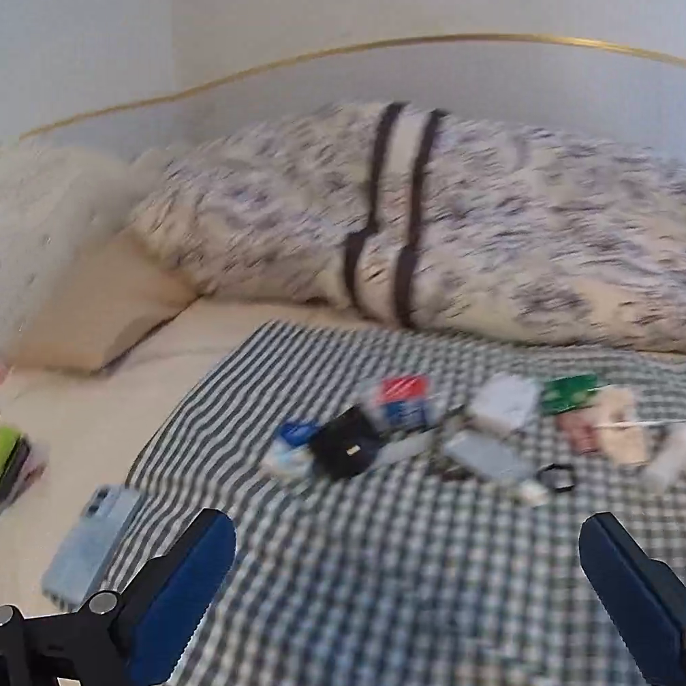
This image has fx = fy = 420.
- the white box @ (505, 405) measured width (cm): 7.2
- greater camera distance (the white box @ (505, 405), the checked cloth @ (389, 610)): white box
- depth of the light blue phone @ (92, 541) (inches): 13.5
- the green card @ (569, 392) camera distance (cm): 47.2
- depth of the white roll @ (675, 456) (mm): 362
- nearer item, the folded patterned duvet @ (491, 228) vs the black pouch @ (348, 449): black pouch
